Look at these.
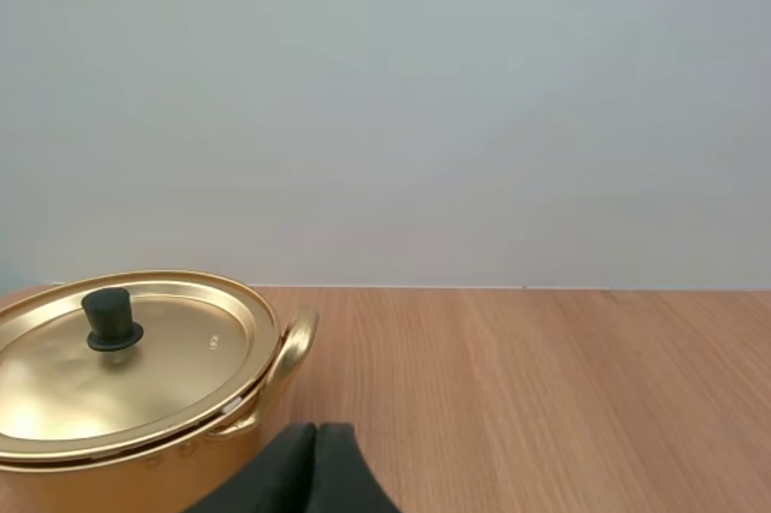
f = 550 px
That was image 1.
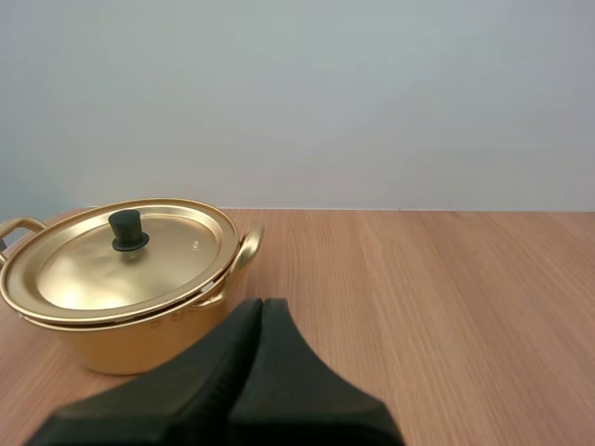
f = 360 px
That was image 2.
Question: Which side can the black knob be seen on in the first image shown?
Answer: Left.

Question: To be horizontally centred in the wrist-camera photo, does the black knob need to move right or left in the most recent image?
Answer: Right.

